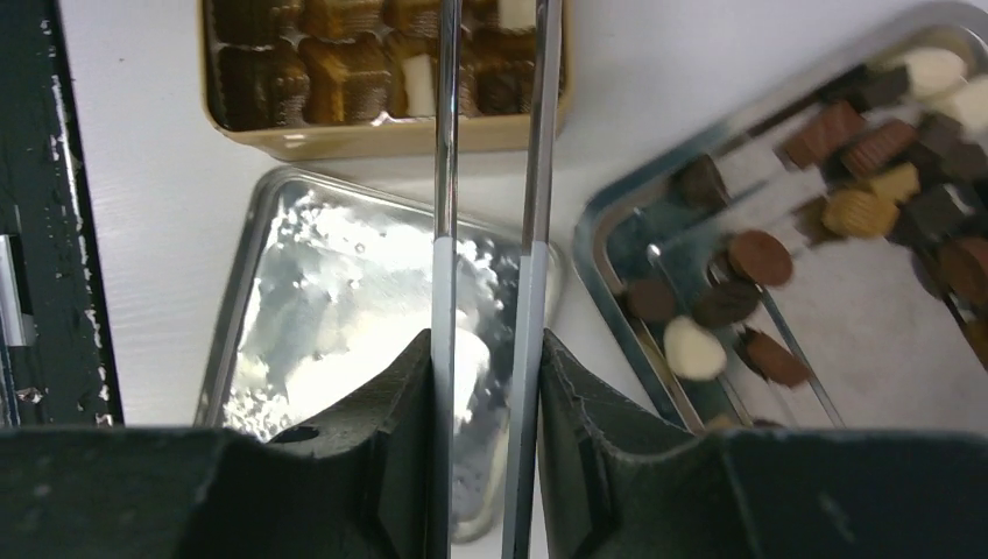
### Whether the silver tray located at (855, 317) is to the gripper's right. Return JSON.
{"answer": true}

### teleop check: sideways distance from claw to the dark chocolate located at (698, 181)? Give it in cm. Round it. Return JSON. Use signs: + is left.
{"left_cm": -11}

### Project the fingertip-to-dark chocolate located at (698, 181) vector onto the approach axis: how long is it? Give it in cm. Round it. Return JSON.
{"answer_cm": 13}

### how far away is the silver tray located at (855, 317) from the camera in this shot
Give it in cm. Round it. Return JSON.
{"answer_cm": 28}

